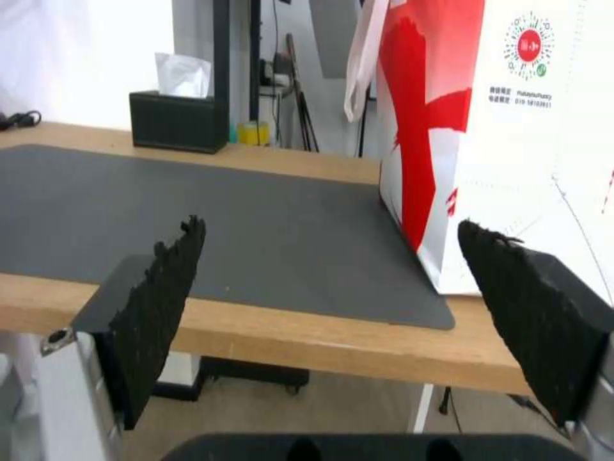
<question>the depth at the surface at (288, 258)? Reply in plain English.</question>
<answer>Approximately 0.38 m.</answer>
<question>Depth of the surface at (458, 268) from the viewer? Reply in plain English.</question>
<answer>It's roughly 0.33 m from the lens.</answer>
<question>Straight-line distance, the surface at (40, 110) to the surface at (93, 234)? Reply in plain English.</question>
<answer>The distance is about 0.77 m.</answer>
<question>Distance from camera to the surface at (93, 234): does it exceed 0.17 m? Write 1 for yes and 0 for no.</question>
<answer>1</answer>
